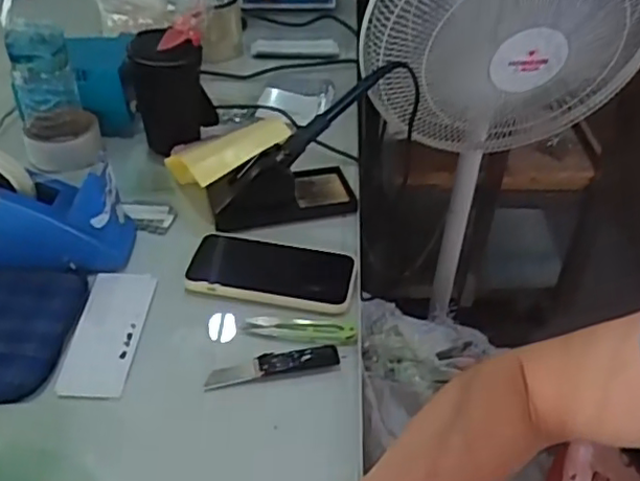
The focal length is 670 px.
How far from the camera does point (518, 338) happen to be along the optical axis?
5.991 ft

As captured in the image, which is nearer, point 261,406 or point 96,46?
point 261,406

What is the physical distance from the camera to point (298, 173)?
0.791 meters

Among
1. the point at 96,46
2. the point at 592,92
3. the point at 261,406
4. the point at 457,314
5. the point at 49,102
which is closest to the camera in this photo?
the point at 261,406

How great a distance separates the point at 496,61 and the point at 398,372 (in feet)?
1.760

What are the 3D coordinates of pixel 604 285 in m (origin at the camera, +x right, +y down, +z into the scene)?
(0.743, 0.119, 1.751)

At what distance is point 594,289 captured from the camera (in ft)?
5.762

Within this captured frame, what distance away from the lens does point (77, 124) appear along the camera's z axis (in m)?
0.801

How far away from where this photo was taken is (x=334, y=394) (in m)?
0.576

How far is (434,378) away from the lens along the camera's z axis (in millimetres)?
1147

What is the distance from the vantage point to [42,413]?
21.03 inches

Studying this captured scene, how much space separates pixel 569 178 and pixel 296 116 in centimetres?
90.8

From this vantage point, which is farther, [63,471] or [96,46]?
[96,46]

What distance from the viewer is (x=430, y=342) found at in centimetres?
115.5

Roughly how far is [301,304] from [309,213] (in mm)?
149

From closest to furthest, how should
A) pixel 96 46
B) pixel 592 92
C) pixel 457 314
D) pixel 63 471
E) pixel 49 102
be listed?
pixel 63 471, pixel 49 102, pixel 96 46, pixel 592 92, pixel 457 314

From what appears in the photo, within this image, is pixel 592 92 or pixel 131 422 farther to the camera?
pixel 592 92

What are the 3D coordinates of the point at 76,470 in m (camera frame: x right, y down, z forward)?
(-0.185, 0.174, 0.510)

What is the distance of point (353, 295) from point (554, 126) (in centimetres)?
56.9

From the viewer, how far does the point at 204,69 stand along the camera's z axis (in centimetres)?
104.0

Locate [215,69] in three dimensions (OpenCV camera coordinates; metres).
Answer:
(-0.162, -0.266, 1.043)

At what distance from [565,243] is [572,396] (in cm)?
133.5

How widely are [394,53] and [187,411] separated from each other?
1.981 ft
